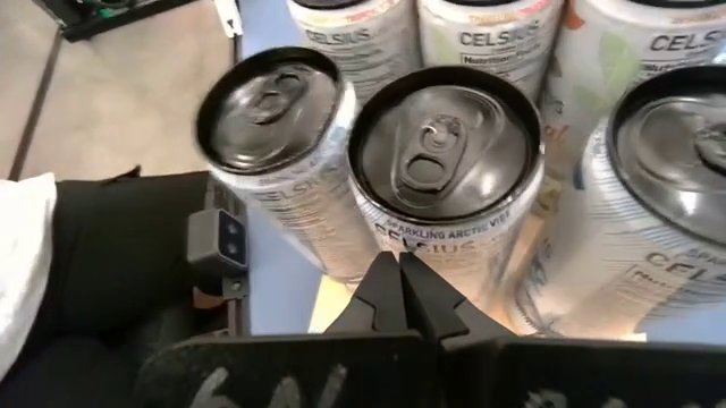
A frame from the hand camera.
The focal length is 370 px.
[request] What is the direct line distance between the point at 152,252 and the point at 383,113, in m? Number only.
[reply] 0.422
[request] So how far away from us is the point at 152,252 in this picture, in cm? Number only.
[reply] 42.7
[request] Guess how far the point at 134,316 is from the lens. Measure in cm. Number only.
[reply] 43.8
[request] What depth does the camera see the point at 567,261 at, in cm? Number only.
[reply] 12.5
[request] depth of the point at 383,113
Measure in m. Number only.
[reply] 0.105
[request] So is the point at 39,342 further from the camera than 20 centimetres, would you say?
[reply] Yes
